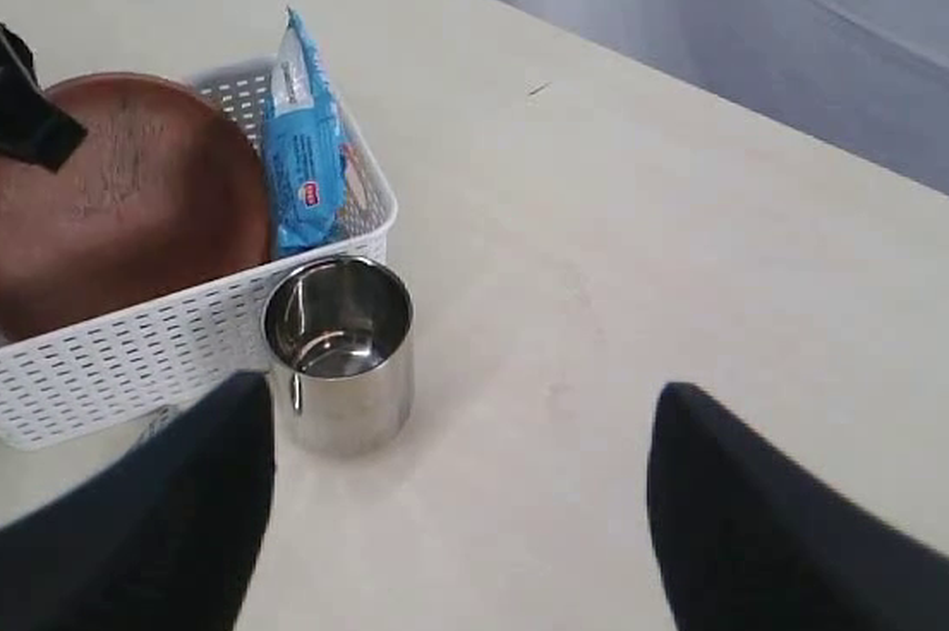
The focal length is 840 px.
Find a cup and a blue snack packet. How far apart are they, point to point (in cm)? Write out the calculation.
Cup: pixel (337, 318), depth: about 42.3 cm
Blue snack packet: pixel (302, 131), depth: about 42.4 cm
Offset across the image: about 9.5 cm
Depth offset = 42.4 - 42.3 = 0.1 cm
Total distance = sqrt(offset across the image^2 + depth offset^2) = sqrt(9.5^2 + 0.1^2) = 9.5 cm
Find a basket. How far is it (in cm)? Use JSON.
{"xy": [93, 374], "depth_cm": 39.3}
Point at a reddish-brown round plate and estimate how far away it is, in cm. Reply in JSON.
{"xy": [155, 211], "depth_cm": 45.4}
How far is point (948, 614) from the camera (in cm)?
6.4
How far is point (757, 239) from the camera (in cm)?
51.2
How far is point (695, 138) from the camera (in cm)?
57.0
